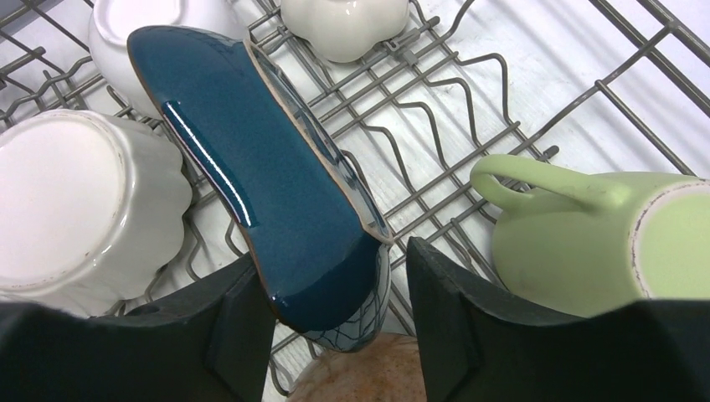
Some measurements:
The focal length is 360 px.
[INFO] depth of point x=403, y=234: 25 cm.
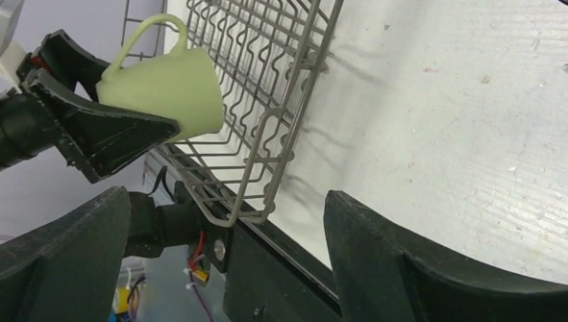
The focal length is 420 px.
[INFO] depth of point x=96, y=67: 38 cm.
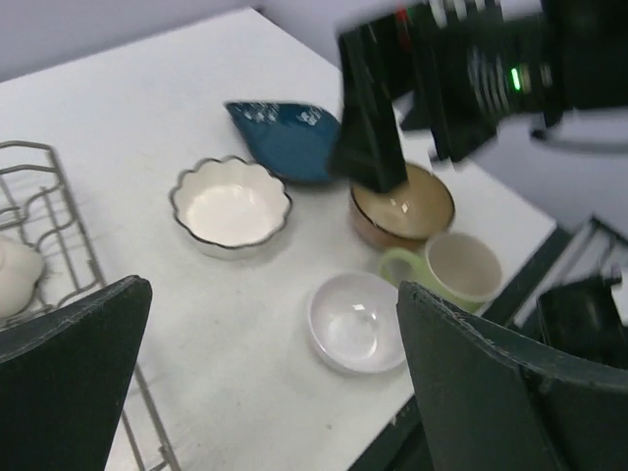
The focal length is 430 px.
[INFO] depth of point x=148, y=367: 41 cm.
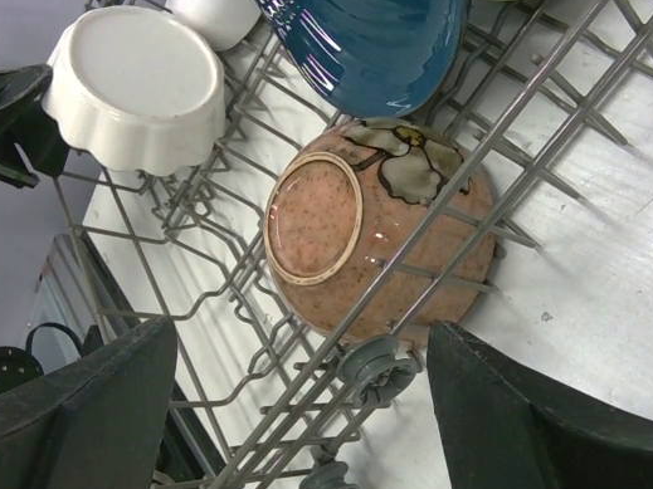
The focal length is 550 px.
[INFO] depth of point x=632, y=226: 24 cm.
